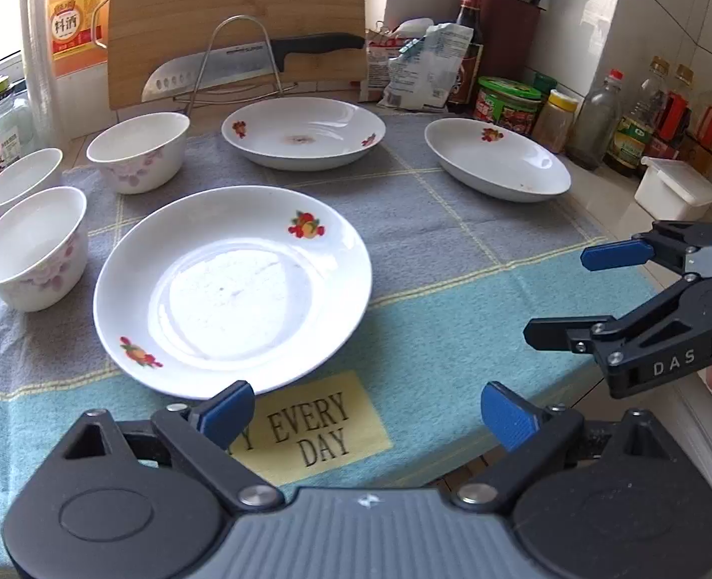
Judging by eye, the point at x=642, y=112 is 444 mm from the camera.
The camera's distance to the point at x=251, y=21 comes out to 376 mm.
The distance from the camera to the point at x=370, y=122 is 413 mm.
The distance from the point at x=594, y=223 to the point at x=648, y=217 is 164 mm.
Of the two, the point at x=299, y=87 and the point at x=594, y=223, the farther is the point at x=299, y=87.
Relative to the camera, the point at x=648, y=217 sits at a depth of 429 mm.
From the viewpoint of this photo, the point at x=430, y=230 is 320 mm away.
